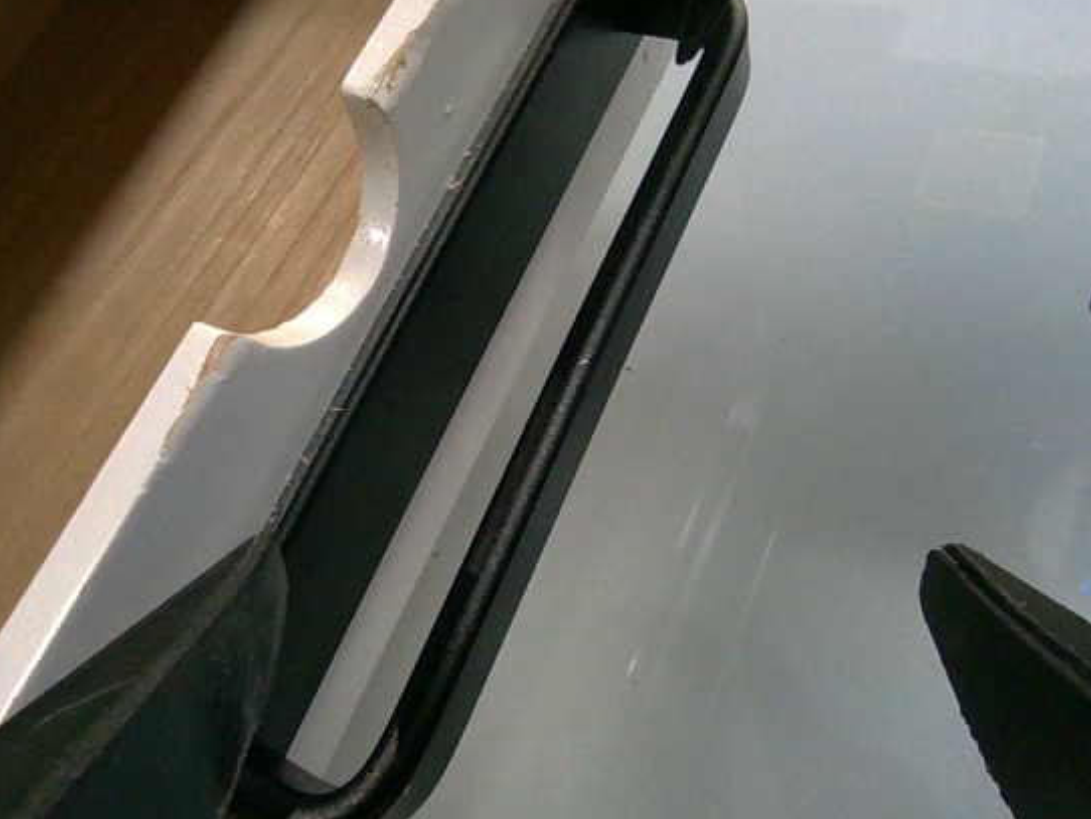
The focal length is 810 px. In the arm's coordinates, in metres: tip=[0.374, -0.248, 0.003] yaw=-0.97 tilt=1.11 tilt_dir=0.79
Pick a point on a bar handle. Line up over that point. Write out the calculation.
Bar handle: pixel (570, 397)
Going straight down, the gripper lands at: (749, 757)
Gap right in the image ≈ -0.005 m
Gap up in the image ≈ 0.030 m
Image right, in the arm's axes = (cos(yaw), sin(yaw)) = (cos(-0.97), sin(-0.97)) = (0.565, -0.825)
Image up, in the arm's axes = (-sin(yaw), cos(yaw)) = (0.825, 0.565)
Move = gap right * image right + gap up * image up = -0.005 * (0.565, -0.825) + 0.030 * (0.825, 0.565) = (0.022, 0.021) m
Goal = tip + move = (0.374, -0.248) + (0.022, 0.021) = (0.396, -0.227) m
Length of the move = sqrt(0.022^2 + 0.021^2) = 0.030 m
Lined up already (within 0.02 m)? 0.030 >= 0.02, so no
